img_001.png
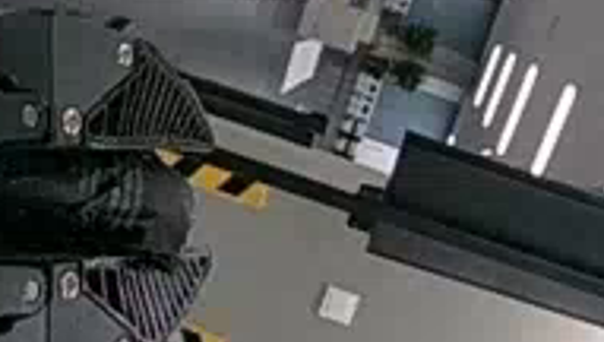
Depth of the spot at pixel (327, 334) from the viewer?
2.50 metres.
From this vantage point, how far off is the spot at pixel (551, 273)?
1.58 metres.
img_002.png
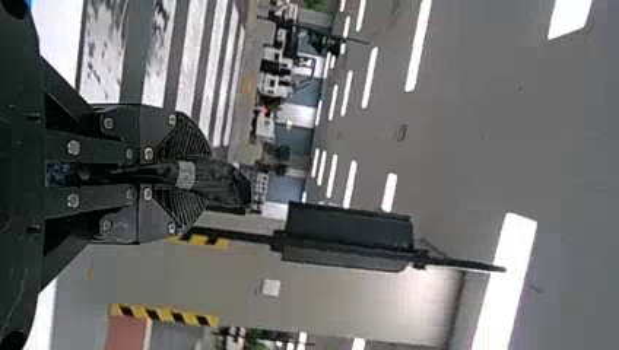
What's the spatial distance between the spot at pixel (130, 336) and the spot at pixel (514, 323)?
3.19 metres.
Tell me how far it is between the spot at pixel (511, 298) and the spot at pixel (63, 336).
2.74 metres.
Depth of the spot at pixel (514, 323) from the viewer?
1.96 metres.
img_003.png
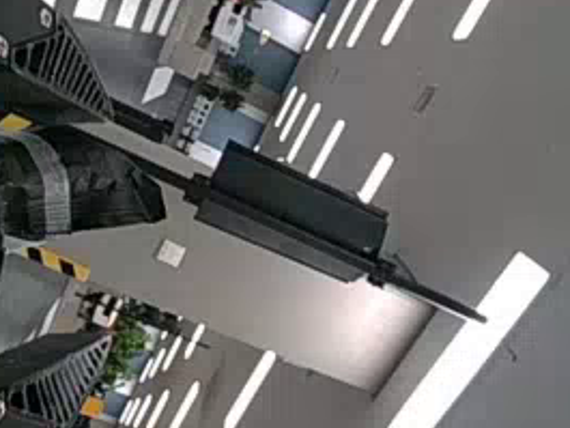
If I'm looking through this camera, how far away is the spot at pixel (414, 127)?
4.16 metres.
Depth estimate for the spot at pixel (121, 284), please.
2.49 metres.
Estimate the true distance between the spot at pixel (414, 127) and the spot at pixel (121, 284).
2.86 metres.
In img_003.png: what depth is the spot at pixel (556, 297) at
1.99 metres.
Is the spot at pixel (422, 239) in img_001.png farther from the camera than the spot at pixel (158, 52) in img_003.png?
No.
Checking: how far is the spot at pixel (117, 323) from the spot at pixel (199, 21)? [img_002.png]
3.06 metres.
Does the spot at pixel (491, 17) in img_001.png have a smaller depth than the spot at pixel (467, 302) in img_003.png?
No.
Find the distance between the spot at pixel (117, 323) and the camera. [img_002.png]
2.81 metres.
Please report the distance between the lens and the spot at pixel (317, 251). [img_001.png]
2.44 metres.
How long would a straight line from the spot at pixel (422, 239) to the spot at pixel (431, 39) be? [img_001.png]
9.95 metres.
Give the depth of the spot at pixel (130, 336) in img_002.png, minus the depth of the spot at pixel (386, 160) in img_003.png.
-1.46 metres.
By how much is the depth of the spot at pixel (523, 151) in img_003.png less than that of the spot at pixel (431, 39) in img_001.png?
8.50 metres.
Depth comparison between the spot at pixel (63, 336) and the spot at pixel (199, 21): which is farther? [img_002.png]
The spot at pixel (199, 21).
